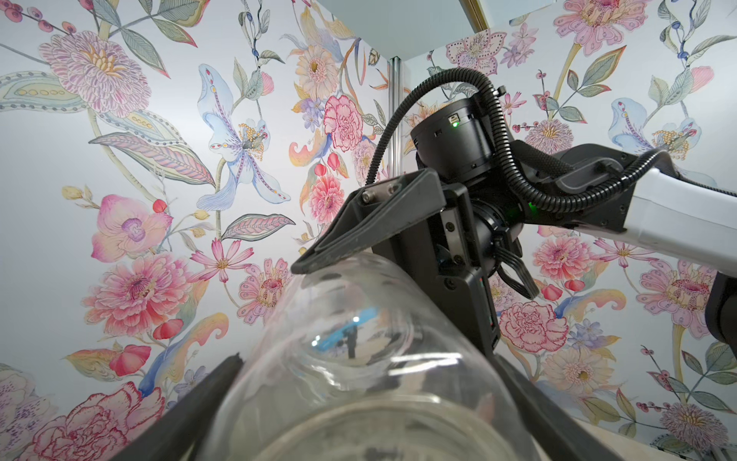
Pixel column 331, row 171 is how far from the camera? -> 0.698 metres
Depth check: is pixel column 58, row 192 in front of pixel column 169, row 111 from the camera's point of view? Answer yes or no. -> yes
What depth would a depth sensor at the camera report for pixel column 625, row 251? -> 0.590 metres
From where this photo was taken, how far away is pixel column 580, row 393? -> 0.646 metres
How far is pixel column 653, row 316 from where the picture was taken? -> 0.566 metres
Need depth of pixel column 584, row 126 from the camera. -> 0.622 metres
What's the spatial distance between pixel column 331, row 171 and pixel column 653, row 316? -> 0.805 metres
Roughly how far is pixel column 169, row 111 from pixel column 584, row 126 in the actual scene? -> 0.866 metres
